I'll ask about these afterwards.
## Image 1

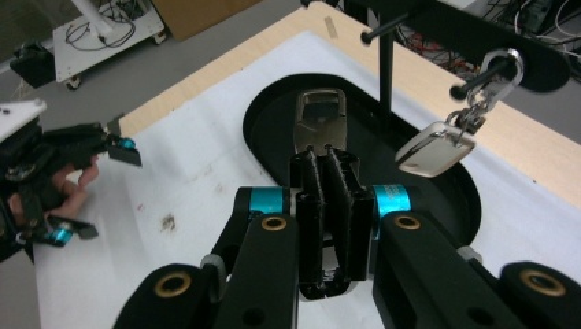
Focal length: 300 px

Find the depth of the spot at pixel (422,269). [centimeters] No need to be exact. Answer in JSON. {"value_cm": 6}
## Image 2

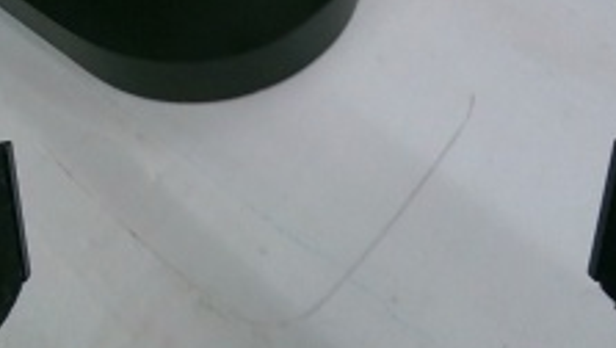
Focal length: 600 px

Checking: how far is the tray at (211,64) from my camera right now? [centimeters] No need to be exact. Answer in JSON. {"value_cm": 23}
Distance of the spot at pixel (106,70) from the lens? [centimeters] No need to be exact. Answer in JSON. {"value_cm": 24}
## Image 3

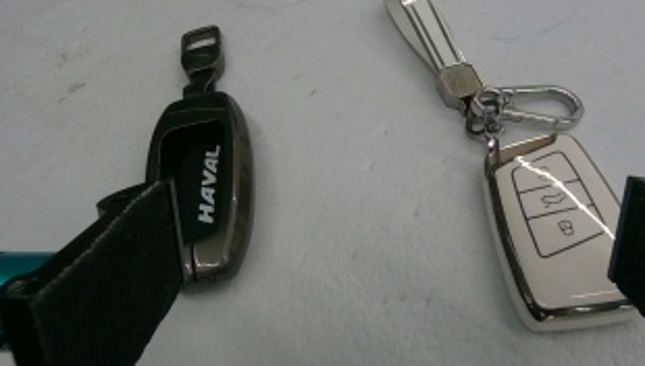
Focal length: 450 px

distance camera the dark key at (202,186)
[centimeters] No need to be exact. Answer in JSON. {"value_cm": 17}
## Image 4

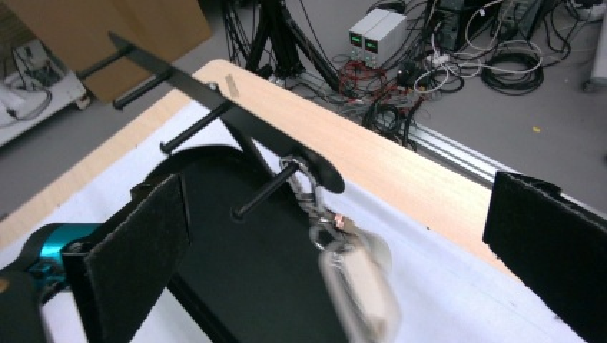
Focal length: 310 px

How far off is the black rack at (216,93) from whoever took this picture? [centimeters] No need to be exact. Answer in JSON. {"value_cm": 17}
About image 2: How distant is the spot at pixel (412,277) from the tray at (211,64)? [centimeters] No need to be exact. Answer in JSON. {"value_cm": 11}
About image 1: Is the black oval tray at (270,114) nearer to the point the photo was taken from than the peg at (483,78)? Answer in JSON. {"value": false}
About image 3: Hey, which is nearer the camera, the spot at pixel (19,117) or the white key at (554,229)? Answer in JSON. {"value": "white key at (554,229)"}
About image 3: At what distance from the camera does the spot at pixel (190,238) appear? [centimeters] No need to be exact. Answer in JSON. {"value_cm": 16}
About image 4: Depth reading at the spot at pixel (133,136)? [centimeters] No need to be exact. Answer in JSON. {"value_cm": 50}
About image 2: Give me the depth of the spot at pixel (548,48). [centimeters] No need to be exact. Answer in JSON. {"value_cm": 27}
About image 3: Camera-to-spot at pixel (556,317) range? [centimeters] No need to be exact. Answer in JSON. {"value_cm": 12}
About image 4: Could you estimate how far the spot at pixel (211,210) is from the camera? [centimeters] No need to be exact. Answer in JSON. {"value_cm": 36}
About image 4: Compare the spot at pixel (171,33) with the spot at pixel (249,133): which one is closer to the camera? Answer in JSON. {"value": "spot at pixel (249,133)"}
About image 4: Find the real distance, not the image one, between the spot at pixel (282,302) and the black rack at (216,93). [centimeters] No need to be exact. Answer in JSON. {"value_cm": 20}
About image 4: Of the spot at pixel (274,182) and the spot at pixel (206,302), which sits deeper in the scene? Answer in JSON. {"value": "spot at pixel (206,302)"}
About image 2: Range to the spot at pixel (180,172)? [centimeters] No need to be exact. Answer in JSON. {"value_cm": 24}
